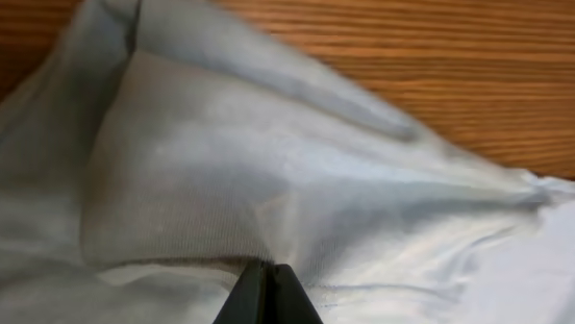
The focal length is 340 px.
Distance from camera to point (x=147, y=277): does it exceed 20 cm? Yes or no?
No.
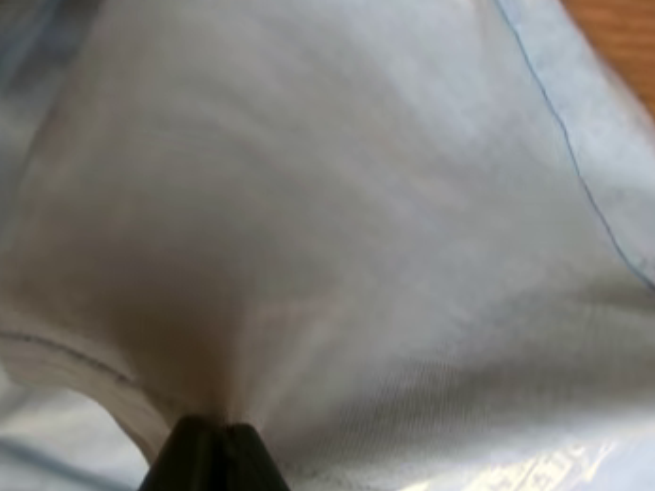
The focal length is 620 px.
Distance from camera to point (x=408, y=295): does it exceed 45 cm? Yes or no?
No.
